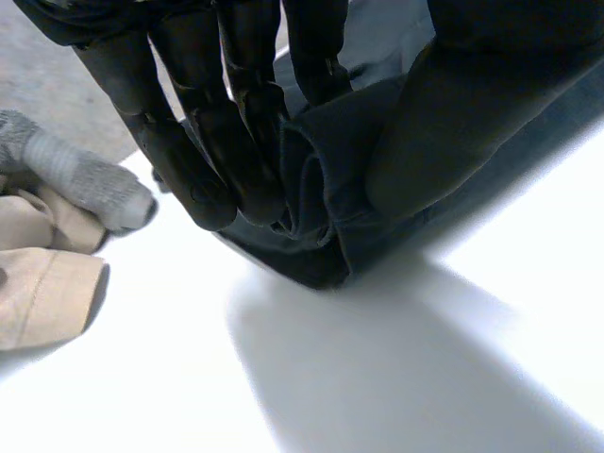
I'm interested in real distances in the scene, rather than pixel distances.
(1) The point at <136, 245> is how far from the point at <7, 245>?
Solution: 8.9 cm
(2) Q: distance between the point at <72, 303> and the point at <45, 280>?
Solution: 2.5 cm
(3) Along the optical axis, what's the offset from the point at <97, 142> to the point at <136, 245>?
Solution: -30.0 cm
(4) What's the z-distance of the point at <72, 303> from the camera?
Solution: 24.5 cm
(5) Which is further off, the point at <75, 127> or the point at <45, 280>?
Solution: the point at <75, 127>
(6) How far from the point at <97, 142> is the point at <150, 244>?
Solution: 40.8 cm
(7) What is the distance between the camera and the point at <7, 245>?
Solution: 27.4 cm
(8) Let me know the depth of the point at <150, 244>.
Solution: 29.6 cm
